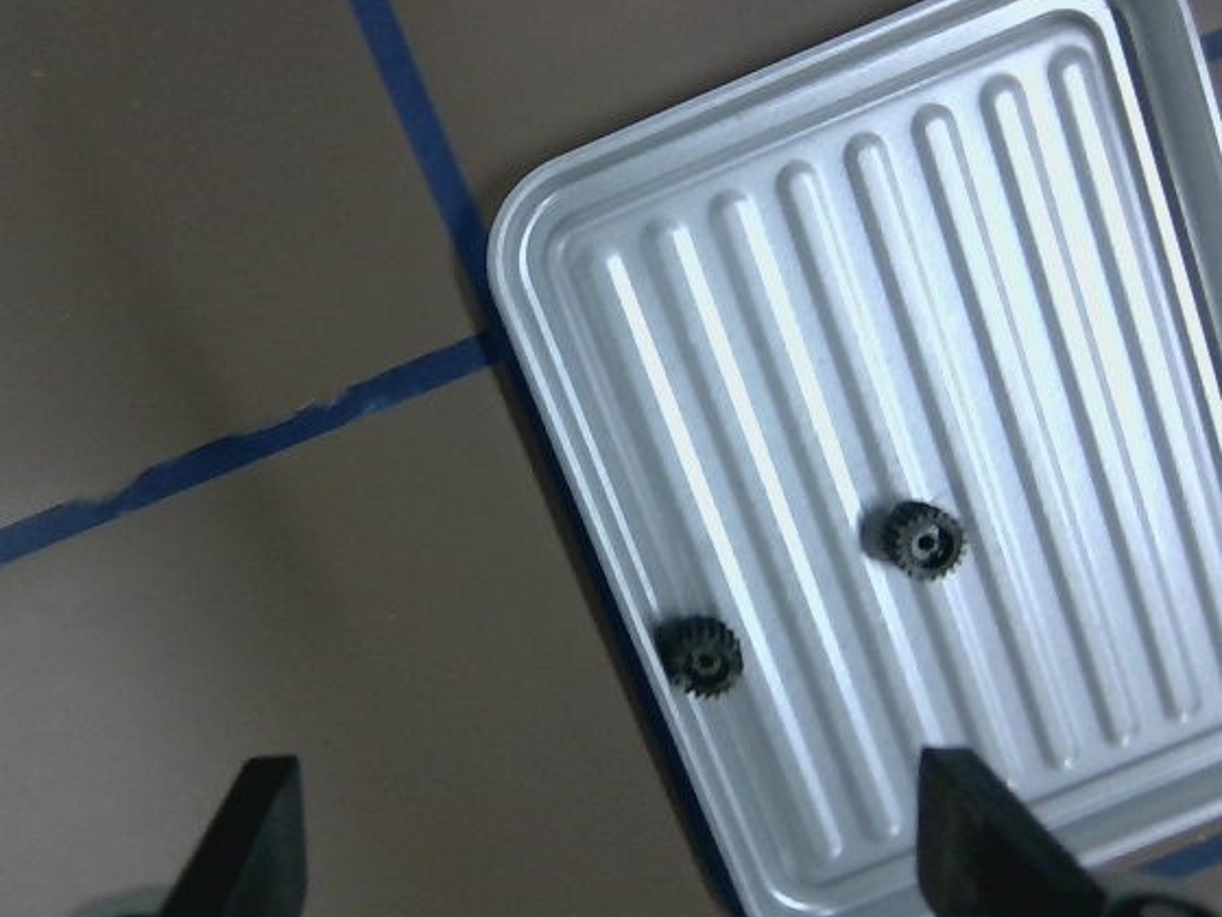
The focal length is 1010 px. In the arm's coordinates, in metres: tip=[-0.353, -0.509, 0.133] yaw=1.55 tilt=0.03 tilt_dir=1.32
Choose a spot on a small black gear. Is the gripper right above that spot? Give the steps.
Small black gear: pixel (701, 653)
Where the gripper would land: (557, 545)
Offset right in the picture ≈ 0.042 m
Offset up in the picture ≈ -0.032 m
Picture right, in the arm's axes = (cos(yaw), sin(yaw)) = (cos(1.55), sin(1.55)) = (0.021, 1.000)
Picture up, in the arm's axes = (-sin(yaw), cos(yaw)) = (-1.000, 0.021)
Move = offset right × picture right + offset up × picture up = 0.042 × (0.021, 1.000) + (-0.032) × (-1.000, 0.021) = (0.033, 0.041) m
Goal = tip + move = (-0.353, -0.509) + (0.033, 0.041) = (-0.320, -0.468) m
Length of the move = √(0.033² + 0.041²) = 0.053 m
Lined up (within 0.02 m)? 0.053 ≥ 0.02, so no
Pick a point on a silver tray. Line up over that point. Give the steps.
Silver tray: pixel (908, 265)
Where the gripper would land: (557, 545)
Offset right in the picture ≈ 0.101 m
Offset up in the picture ≈ 0.081 m
Picture right, in the arm's axes = (cos(yaw), sin(yaw)) = (cos(1.55), sin(1.55)) = (0.021, 1.000)
Picture up, in the arm's axes = (-sin(yaw), cos(yaw)) = (-1.000, 0.021)
Move = offset right × picture right + offset up × picture up = 0.101 × (0.021, 1.000) + 0.081 × (-1.000, 0.021) = (-0.079, 0.103) m
Goal = tip + move = (-0.353, -0.509) + (-0.079, 0.103) = (-0.432, -0.406) m
Length of the move = √((-0.079)² + 0.103²) = 0.130 m
Lined up before the move (within 0.02 m)? 0.130 ≥ 0.02, so no
